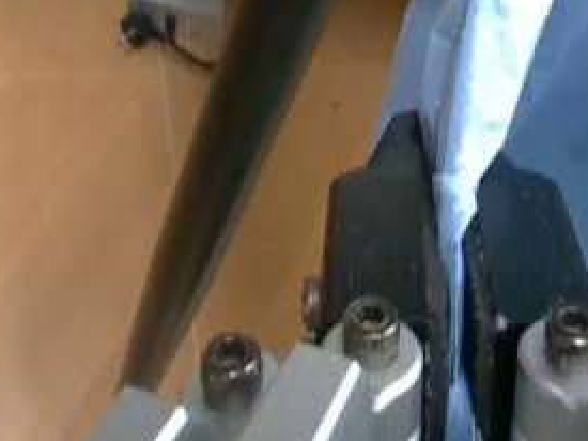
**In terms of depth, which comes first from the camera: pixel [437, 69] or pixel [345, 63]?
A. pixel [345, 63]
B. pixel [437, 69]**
B.

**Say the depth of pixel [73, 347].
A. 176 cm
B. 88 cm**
B.

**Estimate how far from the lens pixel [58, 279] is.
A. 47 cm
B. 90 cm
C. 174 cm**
B.

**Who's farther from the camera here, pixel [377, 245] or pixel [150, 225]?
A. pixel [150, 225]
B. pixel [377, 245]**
A.

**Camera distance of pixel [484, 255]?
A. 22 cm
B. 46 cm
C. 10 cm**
C.

